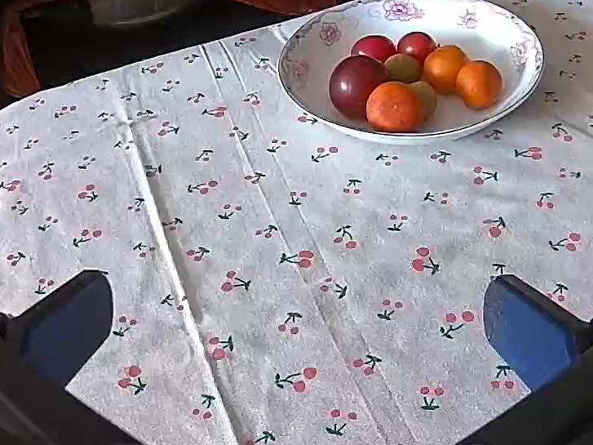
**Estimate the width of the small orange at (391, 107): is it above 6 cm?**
no

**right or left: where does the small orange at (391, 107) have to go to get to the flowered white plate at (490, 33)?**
right

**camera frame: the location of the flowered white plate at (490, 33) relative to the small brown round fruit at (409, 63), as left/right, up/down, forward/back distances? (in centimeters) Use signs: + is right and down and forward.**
(+6.9, -2.7, +2.8)

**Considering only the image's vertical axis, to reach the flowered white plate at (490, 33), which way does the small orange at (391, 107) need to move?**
up

